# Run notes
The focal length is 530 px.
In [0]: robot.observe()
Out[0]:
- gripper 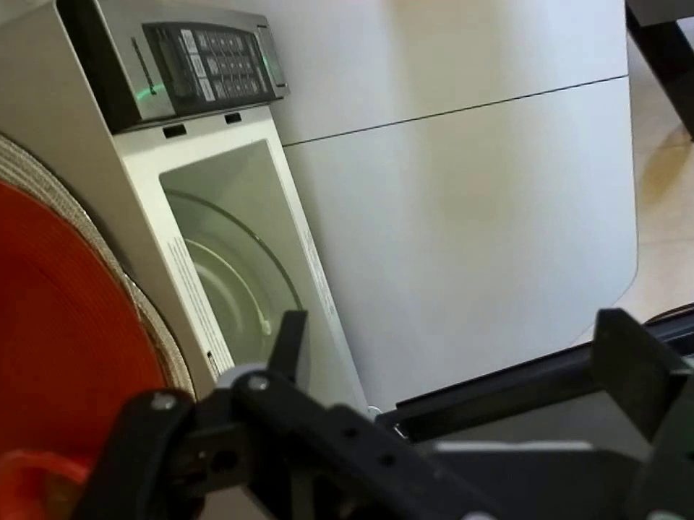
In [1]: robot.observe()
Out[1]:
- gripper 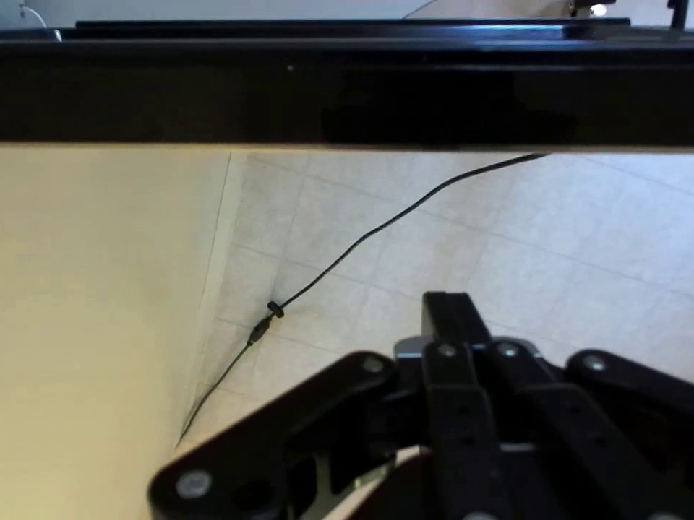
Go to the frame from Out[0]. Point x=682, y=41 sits 105.6 cm from the camera.
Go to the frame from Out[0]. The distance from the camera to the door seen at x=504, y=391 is 65.4 cm.
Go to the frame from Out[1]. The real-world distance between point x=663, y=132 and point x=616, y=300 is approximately 135.5 cm.
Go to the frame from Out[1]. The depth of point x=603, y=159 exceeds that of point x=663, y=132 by 105.7 cm.
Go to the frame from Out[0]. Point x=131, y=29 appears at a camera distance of 38.0 cm.
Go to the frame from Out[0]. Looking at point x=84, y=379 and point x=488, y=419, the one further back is point x=488, y=419.
